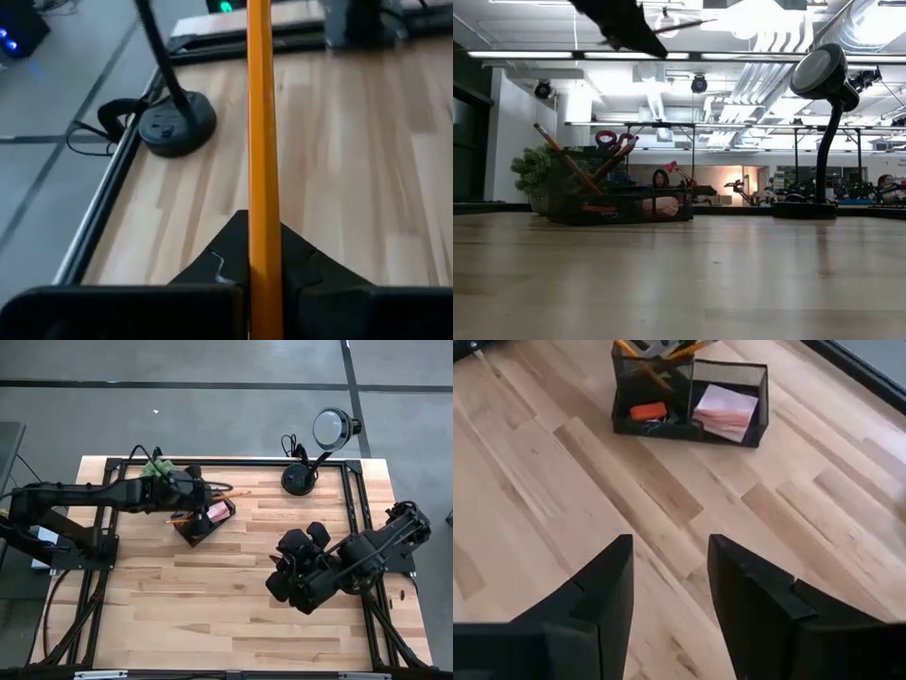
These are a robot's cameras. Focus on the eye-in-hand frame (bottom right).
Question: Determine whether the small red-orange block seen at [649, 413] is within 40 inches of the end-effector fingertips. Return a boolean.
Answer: True

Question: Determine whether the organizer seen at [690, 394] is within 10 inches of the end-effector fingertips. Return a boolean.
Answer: False

